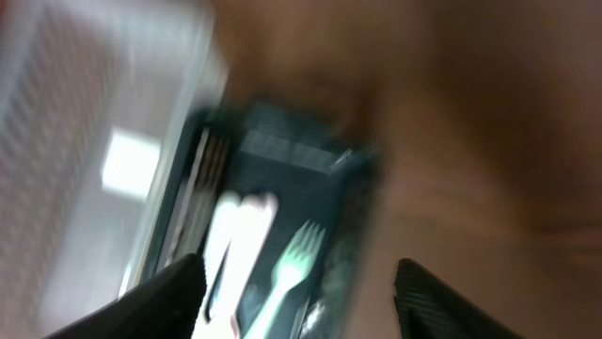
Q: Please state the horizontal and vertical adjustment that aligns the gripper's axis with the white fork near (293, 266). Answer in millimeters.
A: 5 left, 122 down
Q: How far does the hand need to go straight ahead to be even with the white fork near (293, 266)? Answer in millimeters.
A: 139
